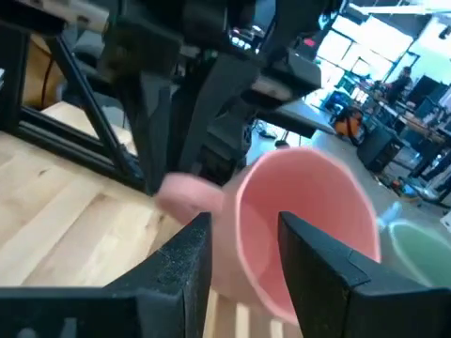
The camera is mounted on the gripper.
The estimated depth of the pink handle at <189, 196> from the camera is 15.4 cm.
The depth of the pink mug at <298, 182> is 18.4 cm.
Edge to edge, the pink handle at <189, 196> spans 3.1 cm.
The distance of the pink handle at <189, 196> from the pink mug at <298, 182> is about 7.0 cm.
